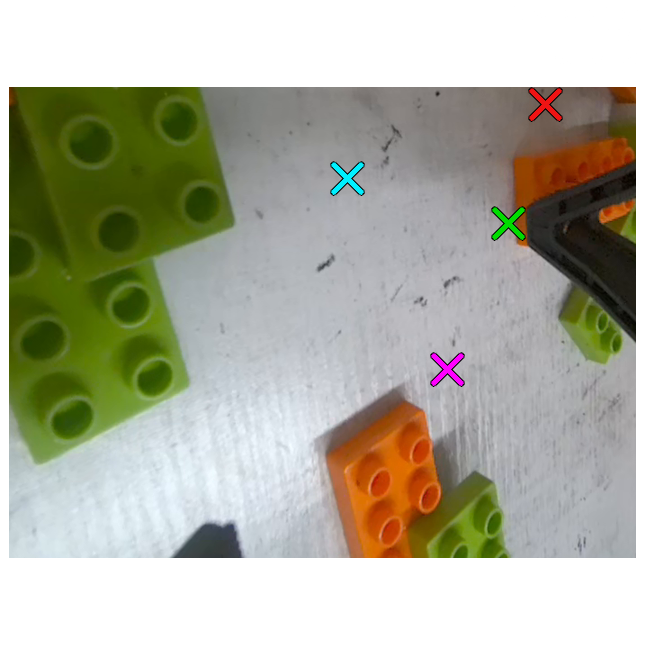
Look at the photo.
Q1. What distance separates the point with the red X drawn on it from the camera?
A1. 207 millimetres.

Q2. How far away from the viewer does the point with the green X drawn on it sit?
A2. 209 millimetres.

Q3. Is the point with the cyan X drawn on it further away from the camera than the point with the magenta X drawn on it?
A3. No.

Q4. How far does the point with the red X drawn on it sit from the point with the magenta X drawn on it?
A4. 100 millimetres.

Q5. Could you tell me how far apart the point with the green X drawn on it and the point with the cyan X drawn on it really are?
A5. 72 millimetres.

